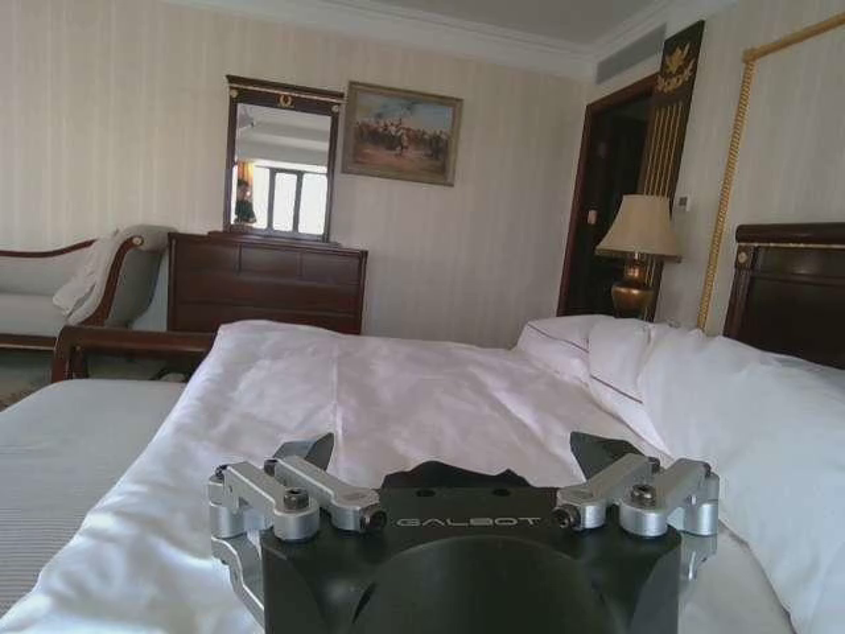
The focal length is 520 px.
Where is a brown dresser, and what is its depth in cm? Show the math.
Pixel: (227, 276)
Edges: (170, 281), (364, 284)
Size in pixels = sqrt((364 - 170)**2 + (284 - 281)**2) = 194 px
Real size ~ 112.9 cm
Depth = focal length * real size / size in pixels = 520 * 112.9 / 194 = 302.6 cm
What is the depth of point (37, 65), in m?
3.101
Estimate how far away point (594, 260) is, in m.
3.831
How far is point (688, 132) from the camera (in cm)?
274.0
